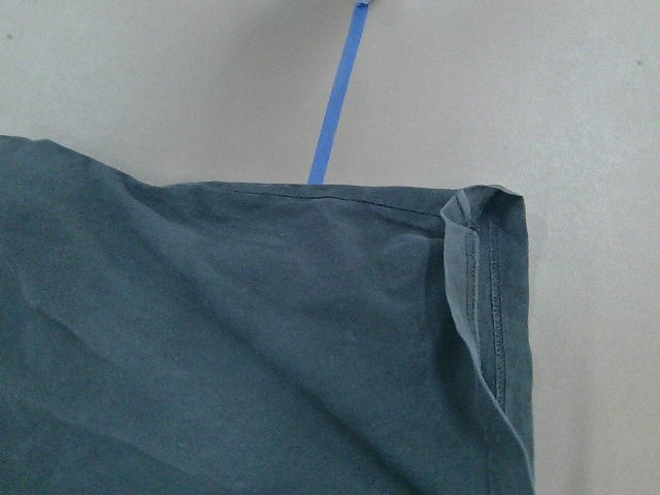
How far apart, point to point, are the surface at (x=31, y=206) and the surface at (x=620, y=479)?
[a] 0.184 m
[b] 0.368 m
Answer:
b
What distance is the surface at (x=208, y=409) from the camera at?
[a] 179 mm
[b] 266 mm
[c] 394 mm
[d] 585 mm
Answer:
b
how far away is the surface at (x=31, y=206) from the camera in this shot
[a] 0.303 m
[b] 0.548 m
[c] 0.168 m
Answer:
a
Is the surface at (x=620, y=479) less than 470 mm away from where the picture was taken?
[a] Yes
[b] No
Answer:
a
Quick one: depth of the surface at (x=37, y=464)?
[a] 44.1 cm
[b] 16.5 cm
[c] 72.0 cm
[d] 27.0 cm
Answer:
d
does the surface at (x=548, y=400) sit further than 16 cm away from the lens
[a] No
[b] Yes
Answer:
b
